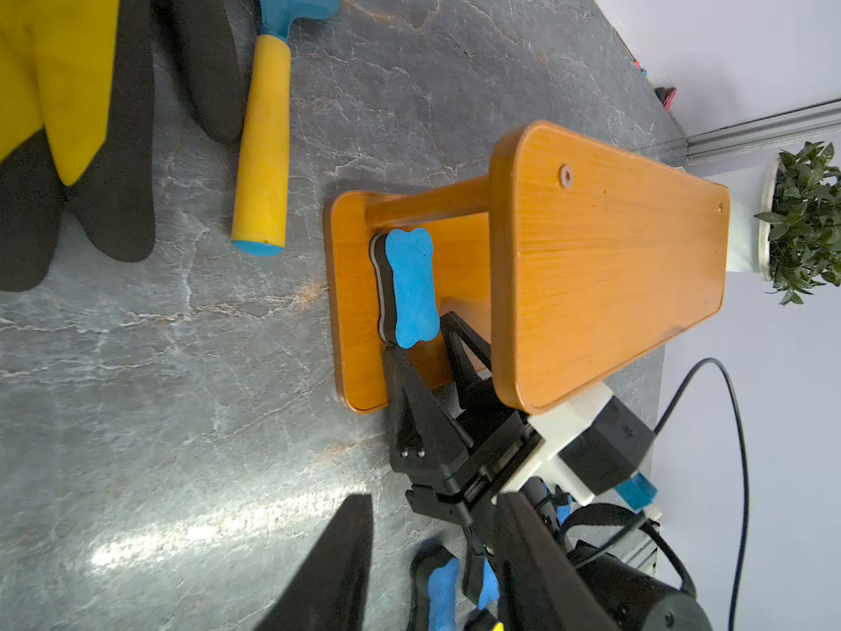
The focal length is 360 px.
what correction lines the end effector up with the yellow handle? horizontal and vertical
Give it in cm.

The planar move that aligns the end effector with the yellow handle is 8.1 centimetres left and 7.0 centimetres up.

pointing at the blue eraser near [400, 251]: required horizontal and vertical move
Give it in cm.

To point right at the blue eraser near [400, 251], I need to shift 1.6 centimetres left and 2.0 centimetres up.

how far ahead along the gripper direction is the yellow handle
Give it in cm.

Along the gripper's pointing direction, the yellow handle lies ahead of the fingertips by 12.5 centimetres.

